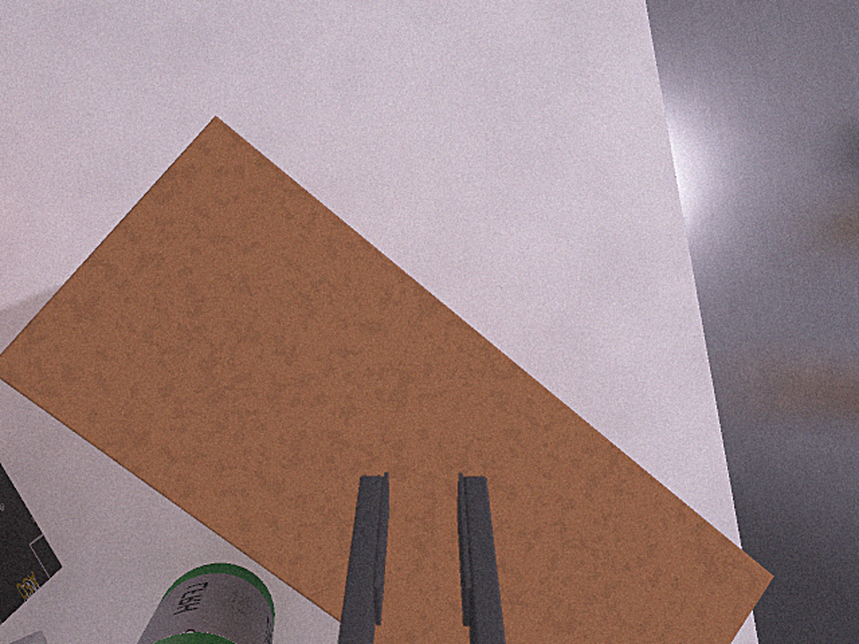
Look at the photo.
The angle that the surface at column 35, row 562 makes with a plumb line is 0 degrees.
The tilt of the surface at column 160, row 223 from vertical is 90 degrees.
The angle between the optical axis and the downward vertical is 11 degrees.
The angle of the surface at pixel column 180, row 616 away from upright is 0 degrees.
